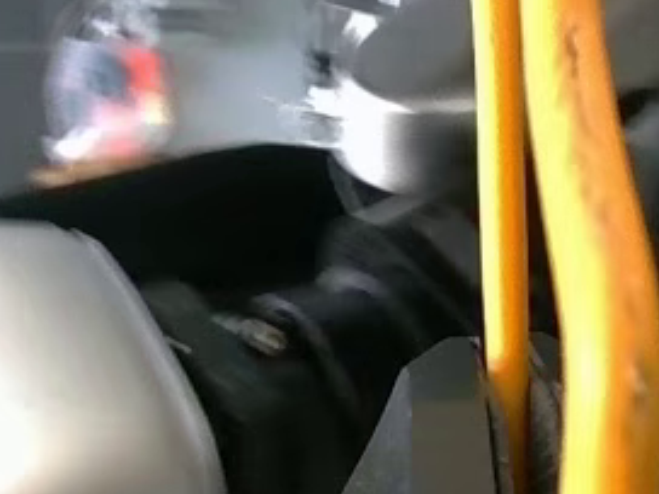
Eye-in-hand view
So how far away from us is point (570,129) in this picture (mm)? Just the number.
56
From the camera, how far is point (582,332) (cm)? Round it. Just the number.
5
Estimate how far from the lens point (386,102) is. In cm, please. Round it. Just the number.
36
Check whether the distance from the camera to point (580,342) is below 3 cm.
No.
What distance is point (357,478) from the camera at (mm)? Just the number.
75
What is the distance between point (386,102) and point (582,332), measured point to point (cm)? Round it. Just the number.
31
